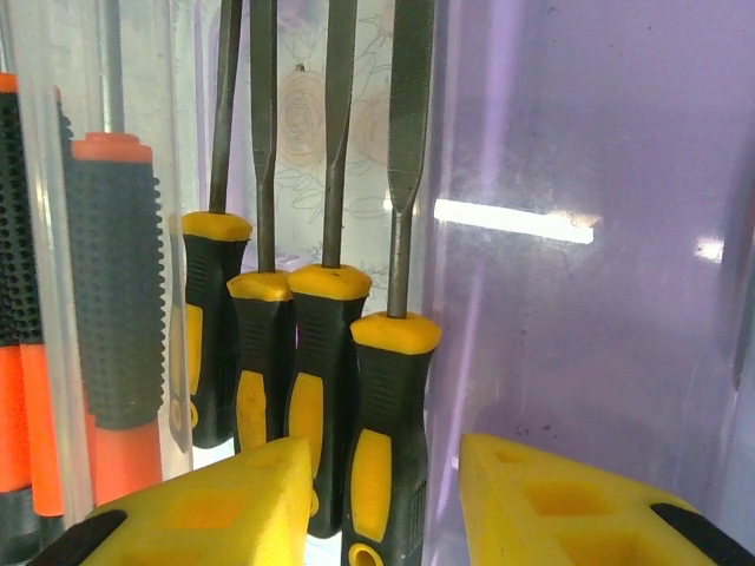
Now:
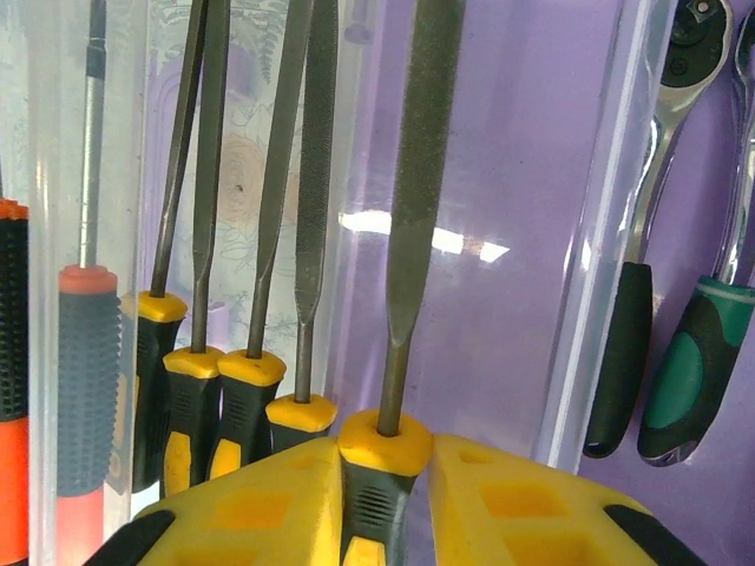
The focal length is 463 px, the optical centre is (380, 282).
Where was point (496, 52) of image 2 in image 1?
out of view
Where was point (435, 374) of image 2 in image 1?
[550, 315]
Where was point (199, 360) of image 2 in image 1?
[268, 279]
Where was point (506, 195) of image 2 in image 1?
[630, 77]
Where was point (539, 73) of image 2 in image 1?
out of view
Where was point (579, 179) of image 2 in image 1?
[739, 34]
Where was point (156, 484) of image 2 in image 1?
[230, 437]
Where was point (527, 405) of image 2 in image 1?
[677, 343]
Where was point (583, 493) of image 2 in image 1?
on the gripper
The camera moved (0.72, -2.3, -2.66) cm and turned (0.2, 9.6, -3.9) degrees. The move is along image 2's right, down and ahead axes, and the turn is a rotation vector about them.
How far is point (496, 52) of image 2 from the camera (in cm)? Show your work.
In image 1: out of view, so can't triangulate
Estimated depth ≈ 16.4 cm
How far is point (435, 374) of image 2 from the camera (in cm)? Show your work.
In image 1: (550, 315)
Lens distortion: small
With the camera's turn undone = (550, 315) rotated by (-0.2, -9.6, 3.9) degrees = (464, 324)
Shift in y = 324 − 374 = -50 px
Pixels from centre = 324 − 282 = 42 px
Depth = (focal length × move down − pixels from centre × move ahead) ÷ shift = (463 × (-2.3) − 42 × (-2.66)) ÷ (-50) = (-1064.9 − (-111.72)) ÷ (-50) = -953.18 ÷ (-50) = 19.1 cm
